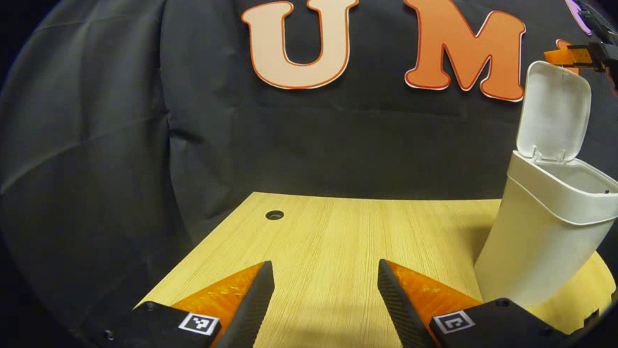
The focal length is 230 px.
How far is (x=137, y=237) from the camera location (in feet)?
1.406

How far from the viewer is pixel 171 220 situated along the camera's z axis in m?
0.550

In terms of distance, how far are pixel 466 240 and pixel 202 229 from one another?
0.777m

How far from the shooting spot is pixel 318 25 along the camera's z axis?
43.8cm

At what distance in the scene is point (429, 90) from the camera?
0.469m

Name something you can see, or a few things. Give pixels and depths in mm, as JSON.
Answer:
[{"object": "light wood-grain tabletop", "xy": [324, 241], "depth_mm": 537}]

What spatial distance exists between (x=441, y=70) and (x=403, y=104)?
14.8 cm

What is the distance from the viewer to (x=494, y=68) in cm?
37.5

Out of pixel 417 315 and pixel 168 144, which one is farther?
pixel 168 144

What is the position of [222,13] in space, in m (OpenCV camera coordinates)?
(-0.256, -0.509, 0.446)

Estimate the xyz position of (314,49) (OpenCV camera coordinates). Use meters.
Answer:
(0.010, -0.345, 0.474)

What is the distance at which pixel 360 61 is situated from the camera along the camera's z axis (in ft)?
1.545

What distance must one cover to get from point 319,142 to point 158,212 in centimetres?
49.7

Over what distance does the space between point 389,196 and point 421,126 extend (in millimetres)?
262

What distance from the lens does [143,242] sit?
446mm

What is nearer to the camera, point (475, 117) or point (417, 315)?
point (417, 315)

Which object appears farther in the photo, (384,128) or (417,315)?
(384,128)

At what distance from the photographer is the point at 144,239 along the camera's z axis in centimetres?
44.8
